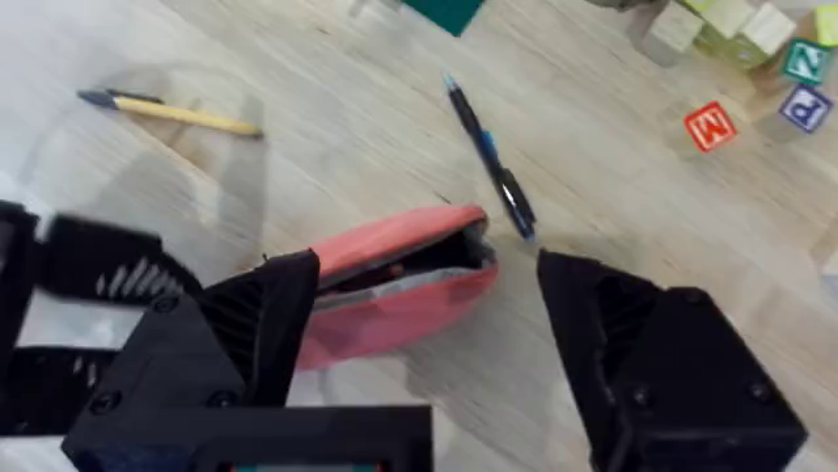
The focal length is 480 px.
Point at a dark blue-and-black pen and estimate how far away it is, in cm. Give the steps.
Pixel: (487, 155)
Edge pixels: (452, 79), (534, 238)
Span in pixels = √((534 - 452)² + (238 - 79)²) = 179 px
Actual span ≈ 13.7 cm
Depth = focal length × actual span / span in pixels = 480 × 13.7 / 179 = 36.7 cm
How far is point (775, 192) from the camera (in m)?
0.37
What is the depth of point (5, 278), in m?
0.21
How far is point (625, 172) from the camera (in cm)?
37.2
